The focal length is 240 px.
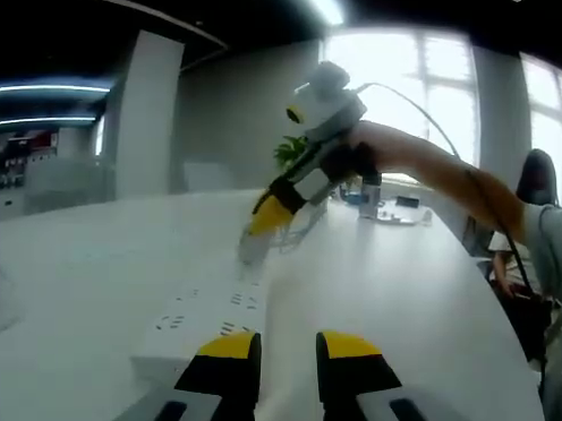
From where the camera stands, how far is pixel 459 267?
368mm

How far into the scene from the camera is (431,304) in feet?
0.807

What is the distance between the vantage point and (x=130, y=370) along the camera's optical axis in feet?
0.387

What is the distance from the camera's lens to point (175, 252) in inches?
13.58

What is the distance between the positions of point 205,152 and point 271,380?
125.31 inches

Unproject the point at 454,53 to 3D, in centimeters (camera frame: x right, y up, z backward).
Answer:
(175.3, 162.6, -155.9)

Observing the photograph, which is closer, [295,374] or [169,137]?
[295,374]

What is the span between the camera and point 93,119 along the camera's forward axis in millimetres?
2882

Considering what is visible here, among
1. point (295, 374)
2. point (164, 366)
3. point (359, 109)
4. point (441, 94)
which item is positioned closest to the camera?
point (164, 366)

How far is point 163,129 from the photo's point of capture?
263.1 centimetres

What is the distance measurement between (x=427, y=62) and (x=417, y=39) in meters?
0.309

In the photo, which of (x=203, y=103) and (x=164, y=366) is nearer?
(x=164, y=366)

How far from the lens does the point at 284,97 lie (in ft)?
8.093

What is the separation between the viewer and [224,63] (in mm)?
2747

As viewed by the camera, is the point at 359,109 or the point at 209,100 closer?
the point at 359,109

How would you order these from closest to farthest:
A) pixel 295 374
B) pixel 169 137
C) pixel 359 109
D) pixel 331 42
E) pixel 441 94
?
pixel 295 374 < pixel 359 109 < pixel 441 94 < pixel 331 42 < pixel 169 137

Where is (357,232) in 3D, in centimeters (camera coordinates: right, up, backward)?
(19.4, -5.5, -58.8)

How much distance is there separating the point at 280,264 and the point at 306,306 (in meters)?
0.114

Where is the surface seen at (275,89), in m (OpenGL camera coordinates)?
(-0.059, 1.373, -2.498)

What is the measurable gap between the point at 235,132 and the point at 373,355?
9.701 ft

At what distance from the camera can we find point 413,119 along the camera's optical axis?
1.956m

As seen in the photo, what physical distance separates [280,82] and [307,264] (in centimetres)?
260.6

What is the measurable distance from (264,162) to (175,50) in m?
1.975
